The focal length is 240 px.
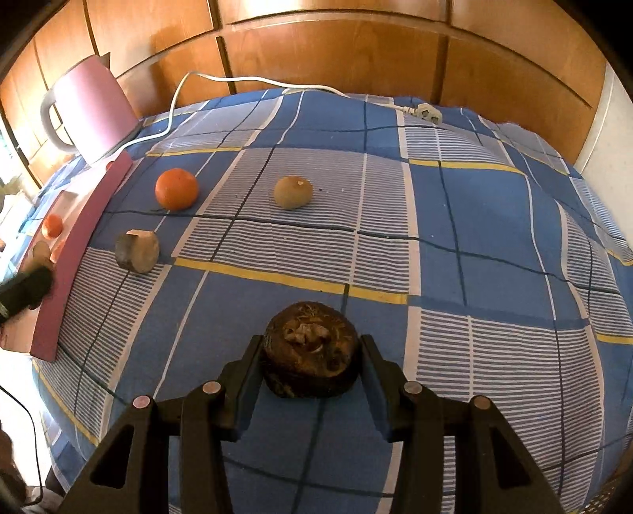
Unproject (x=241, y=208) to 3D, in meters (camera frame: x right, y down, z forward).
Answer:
(-0.058, -0.055, 0.189)

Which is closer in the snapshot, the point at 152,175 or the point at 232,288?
the point at 232,288

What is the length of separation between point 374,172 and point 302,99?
0.626 feet

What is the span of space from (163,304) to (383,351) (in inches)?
5.62

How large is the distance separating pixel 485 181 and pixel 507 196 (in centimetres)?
2.6

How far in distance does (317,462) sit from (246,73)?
54.8cm

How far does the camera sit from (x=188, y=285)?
151 mm

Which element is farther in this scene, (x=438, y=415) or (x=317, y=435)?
(x=317, y=435)

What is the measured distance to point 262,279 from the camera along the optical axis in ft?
0.492

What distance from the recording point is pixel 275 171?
0.212 m

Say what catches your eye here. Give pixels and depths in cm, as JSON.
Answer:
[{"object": "dark rough round fruit", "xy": [311, 350], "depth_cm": 9.8}]

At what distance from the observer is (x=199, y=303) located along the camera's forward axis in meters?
0.143

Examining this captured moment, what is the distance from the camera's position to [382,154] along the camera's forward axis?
0.714 ft

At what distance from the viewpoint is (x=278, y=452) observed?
9.4cm

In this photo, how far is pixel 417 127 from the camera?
0.679 ft

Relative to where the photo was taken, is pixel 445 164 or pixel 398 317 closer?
pixel 398 317

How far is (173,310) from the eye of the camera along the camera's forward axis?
14.0 cm

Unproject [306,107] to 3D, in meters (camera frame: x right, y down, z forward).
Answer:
(-0.006, -0.229, 0.273)
